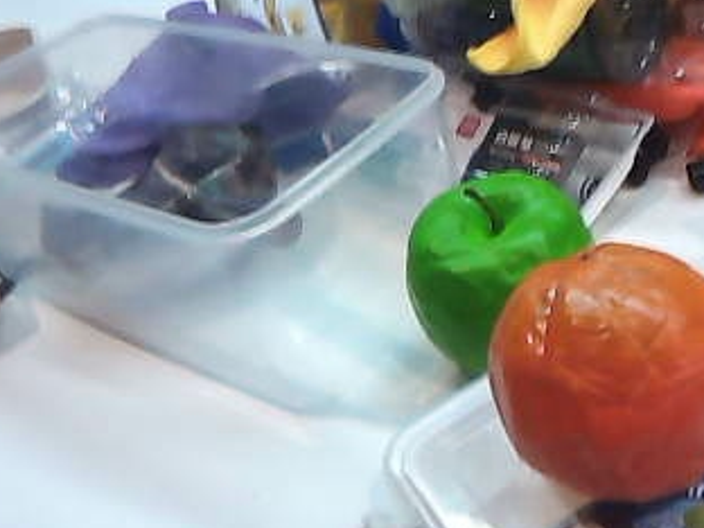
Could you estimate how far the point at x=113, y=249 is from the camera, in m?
The depth is 0.461m.
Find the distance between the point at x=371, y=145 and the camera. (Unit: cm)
40.6cm.
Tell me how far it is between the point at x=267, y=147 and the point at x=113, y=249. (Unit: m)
0.109m
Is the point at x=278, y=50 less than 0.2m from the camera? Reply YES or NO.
NO
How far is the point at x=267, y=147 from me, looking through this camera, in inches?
21.1in or so.
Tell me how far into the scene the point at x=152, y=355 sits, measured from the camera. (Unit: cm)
It's about 51.7cm away.
